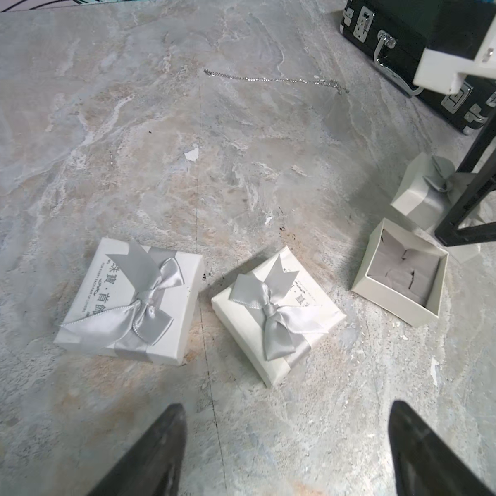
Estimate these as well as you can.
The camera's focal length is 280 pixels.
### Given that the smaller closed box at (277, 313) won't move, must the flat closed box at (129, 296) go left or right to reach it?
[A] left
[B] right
B

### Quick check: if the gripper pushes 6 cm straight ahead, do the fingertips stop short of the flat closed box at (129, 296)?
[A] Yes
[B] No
A

